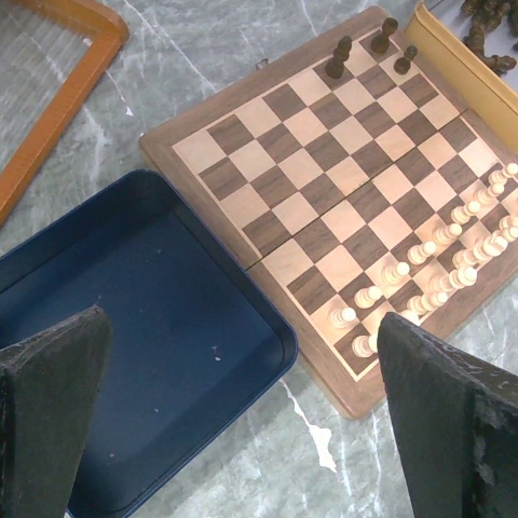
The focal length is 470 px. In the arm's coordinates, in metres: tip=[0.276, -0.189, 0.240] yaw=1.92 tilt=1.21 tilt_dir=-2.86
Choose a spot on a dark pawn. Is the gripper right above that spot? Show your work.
Dark pawn: pixel (391, 26)
Going straight down, the gripper lands at: (202, 374)
Offset right in the image ≈ 0.162 m
Offset up in the image ≈ 0.324 m
Image right, in the arm's axes = (cos(yaw), sin(yaw)) = (cos(1.92), sin(1.92)) = (-0.342, 0.940)
Image up, in the arm's axes = (-sin(yaw), cos(yaw)) = (-0.940, -0.342)
Move = offset right × image right + offset up × image up = 0.162 × (-0.342, 0.940) + 0.324 × (-0.940, -0.342) = (-0.360, 0.041) m
Goal = tip + move = (0.276, -0.189) + (-0.360, 0.041) = (-0.084, -0.148) m
Length of the move = √((-0.360)² + 0.041²) = 0.362 m
Lined up (within 0.02 m)? 0.362 ≥ 0.02, so no
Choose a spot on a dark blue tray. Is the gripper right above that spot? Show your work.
Dark blue tray: pixel (130, 258)
Going straight down, the gripper lands at: (202, 374)
Offset right in the image ≈ -0.064 m
Offset up in the image ≈ 0.091 m
Image right, in the arm's axes = (cos(yaw), sin(yaw)) = (cos(1.92), sin(1.92)) = (-0.342, 0.940)
Image up, in the arm's axes = (-sin(yaw), cos(yaw)) = (-0.940, -0.342)
Move = offset right × image right + offset up × image up = -0.064 × (-0.342, 0.940) + 0.091 × (-0.940, -0.342) = (-0.064, -0.091) m
Goal = tip + move = (0.276, -0.189) + (-0.064, -0.091) = (0.212, -0.280) m
Length of the move = √((-0.064)² + (-0.091)²) = 0.111 m
Lined up (within 0.02 m)? 0.111 ≥ 0.02, so no
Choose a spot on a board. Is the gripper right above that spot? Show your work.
Board: pixel (324, 166)
Going straight down, the gripper lands at: (202, 374)
Offset right in the image ≈ 0.097 m
Offset up in the image ≈ 0.178 m
Image right, in the arm's axes = (cos(yaw), sin(yaw)) = (cos(1.92), sin(1.92)) = (-0.342, 0.940)
Image up, in the arm's axes = (-sin(yaw), cos(yaw)) = (-0.940, -0.342)
Move = offset right × image right + offset up × image up = 0.097 × (-0.342, 0.940) + 0.178 × (-0.940, -0.342) = (-0.200, 0.030) m
Goal = tip + move = (0.276, -0.189) + (-0.200, 0.030) = (0.076, -0.159) m
Length of the move = √((-0.200)² + 0.030²) = 0.202 m
Lined up (within 0.02 m)? 0.202 ≥ 0.02, so no
